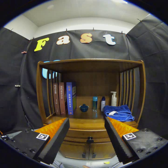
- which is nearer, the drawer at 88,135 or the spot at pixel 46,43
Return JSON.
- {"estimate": "drawer at 88,135"}
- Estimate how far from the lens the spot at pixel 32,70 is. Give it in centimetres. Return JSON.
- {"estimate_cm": 100.3}
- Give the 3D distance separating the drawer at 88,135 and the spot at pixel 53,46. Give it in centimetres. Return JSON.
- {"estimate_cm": 127.2}
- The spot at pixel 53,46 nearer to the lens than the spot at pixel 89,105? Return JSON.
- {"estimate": false}
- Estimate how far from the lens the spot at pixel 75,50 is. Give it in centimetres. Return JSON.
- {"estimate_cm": 96.2}
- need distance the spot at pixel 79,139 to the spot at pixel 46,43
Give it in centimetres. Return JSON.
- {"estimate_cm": 143.8}
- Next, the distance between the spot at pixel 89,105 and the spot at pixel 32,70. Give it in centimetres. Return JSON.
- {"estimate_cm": 102.9}
